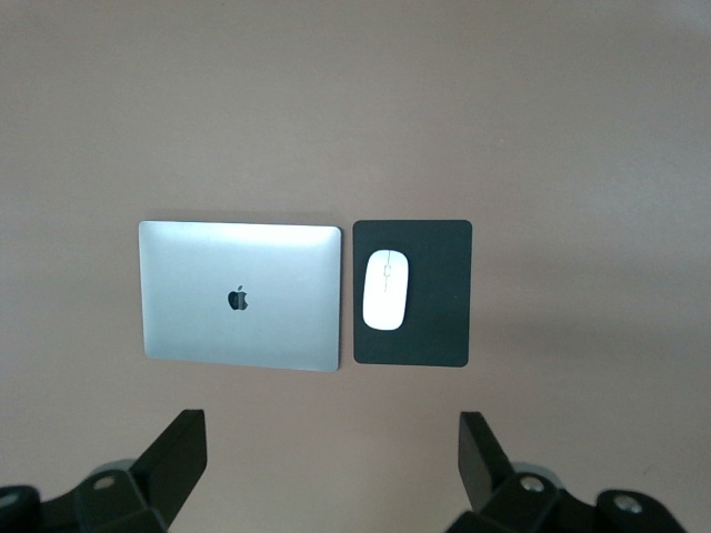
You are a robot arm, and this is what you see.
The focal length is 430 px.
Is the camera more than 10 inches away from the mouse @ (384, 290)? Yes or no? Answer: Yes.
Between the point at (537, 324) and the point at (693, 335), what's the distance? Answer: Best guess: 8.1 inches.
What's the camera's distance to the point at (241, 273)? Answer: It's roughly 24.7 inches from the lens.
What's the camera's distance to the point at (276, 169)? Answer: 24.0 inches.
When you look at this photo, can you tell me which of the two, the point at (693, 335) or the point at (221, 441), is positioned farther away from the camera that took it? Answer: The point at (221, 441) is farther.
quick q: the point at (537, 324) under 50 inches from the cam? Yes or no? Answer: Yes.
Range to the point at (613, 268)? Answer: Somewhere near 22.7 inches.
